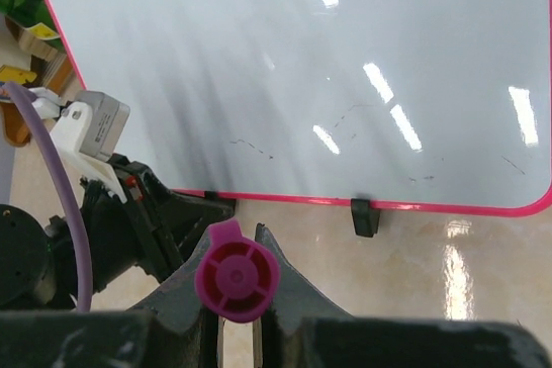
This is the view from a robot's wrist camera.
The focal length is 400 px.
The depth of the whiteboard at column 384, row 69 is 23.3 cm.
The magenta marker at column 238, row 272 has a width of 1.5 cm.
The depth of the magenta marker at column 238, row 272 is 7.5 cm.
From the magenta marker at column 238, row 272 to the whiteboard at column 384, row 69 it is 19.6 cm.
